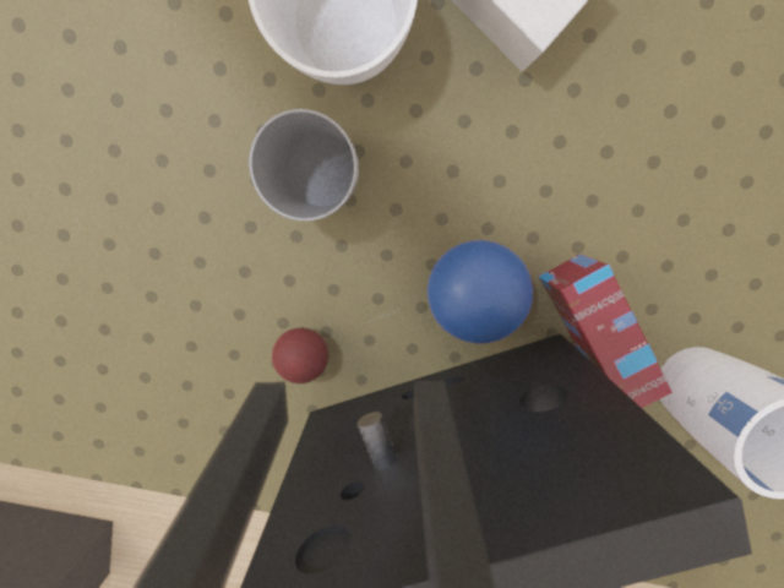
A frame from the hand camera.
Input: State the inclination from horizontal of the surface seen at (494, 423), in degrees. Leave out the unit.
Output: 90
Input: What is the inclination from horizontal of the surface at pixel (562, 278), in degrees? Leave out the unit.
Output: 90
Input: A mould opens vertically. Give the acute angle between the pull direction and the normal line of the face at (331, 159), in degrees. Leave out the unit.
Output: 0
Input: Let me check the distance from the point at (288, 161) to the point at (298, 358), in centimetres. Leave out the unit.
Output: 13.3
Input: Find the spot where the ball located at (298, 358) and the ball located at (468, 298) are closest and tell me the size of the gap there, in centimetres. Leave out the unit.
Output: 7.9
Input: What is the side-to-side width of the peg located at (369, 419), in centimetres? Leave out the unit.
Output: 1.4
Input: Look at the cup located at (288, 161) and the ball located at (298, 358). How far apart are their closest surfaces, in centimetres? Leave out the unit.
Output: 8.1
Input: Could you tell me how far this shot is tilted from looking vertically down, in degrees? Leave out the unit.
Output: 14
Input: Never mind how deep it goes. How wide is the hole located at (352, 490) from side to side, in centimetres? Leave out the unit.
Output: 1.3
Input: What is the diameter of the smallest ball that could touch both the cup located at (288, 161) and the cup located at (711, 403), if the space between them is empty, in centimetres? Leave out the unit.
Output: 25.4
